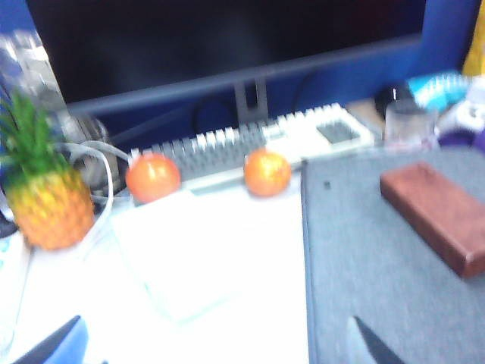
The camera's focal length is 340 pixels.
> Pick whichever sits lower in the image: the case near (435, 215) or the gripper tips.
The gripper tips are lower in the image.
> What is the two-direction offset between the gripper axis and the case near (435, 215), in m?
It's 0.207 m to the right and 0.131 m down in the gripper's frame.
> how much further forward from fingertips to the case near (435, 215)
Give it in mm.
Something like 245 mm.
